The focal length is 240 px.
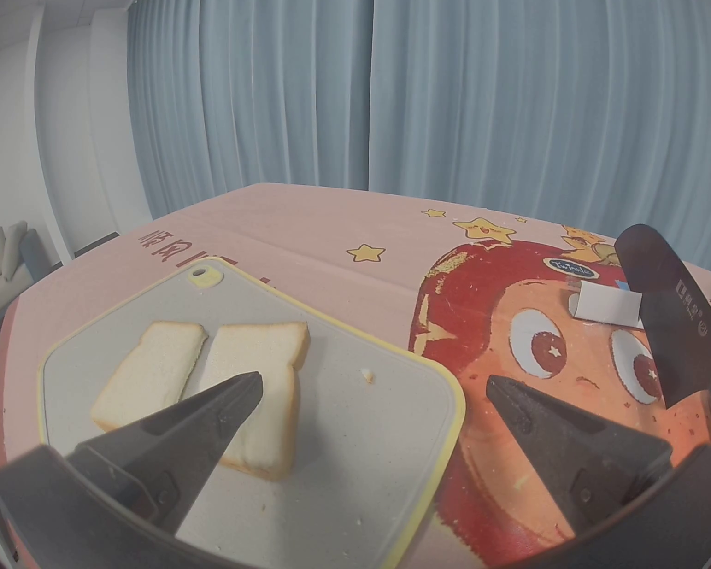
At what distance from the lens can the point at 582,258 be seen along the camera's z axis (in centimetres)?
20.8

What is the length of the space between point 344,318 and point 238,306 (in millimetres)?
78

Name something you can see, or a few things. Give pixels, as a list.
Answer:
- dark knife blade [670,325]

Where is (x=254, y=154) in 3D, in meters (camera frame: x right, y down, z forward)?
(-0.586, -0.720, 1.191)

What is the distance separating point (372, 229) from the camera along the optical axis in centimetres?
28.1

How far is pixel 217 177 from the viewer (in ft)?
4.710

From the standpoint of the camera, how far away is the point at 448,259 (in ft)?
0.711

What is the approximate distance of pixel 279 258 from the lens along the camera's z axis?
0.227 m

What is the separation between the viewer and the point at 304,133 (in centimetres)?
97.1

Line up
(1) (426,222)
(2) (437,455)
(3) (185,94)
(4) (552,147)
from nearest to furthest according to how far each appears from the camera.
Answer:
(2) (437,455) < (1) (426,222) < (4) (552,147) < (3) (185,94)

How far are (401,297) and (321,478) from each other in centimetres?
12.4

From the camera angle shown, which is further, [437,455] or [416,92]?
[416,92]

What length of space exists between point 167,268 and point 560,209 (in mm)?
1026

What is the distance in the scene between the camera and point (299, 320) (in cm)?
15.5

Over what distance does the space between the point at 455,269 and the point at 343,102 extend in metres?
0.907

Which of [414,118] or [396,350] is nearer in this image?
[396,350]

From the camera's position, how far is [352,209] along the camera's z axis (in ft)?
1.130

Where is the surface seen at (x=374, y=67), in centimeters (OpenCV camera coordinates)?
(5.1, -75.1, 63.3)
